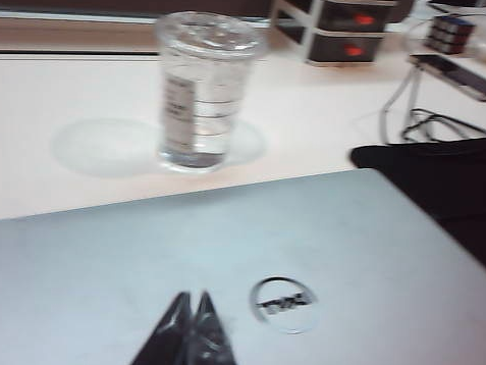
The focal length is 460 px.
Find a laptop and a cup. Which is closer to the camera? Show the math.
Laptop: pixel (107, 277), depth ≈ 26.6 cm
Cup: pixel (203, 93), depth ≈ 36.3 cm
Comparison: 26.6 < 36.3
Closer: laptop
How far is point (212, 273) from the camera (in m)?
0.28
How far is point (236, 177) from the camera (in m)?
0.41
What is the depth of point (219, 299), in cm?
26.7
